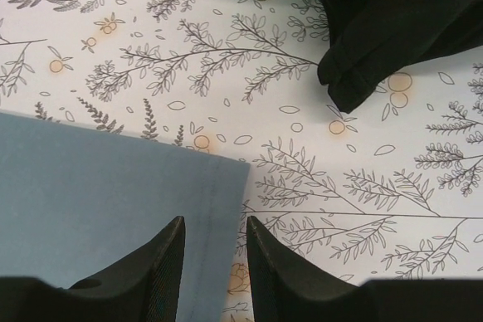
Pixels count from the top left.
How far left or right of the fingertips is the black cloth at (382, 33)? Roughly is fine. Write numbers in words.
right seven centimetres
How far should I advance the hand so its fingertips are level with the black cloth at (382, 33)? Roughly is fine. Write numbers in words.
five centimetres
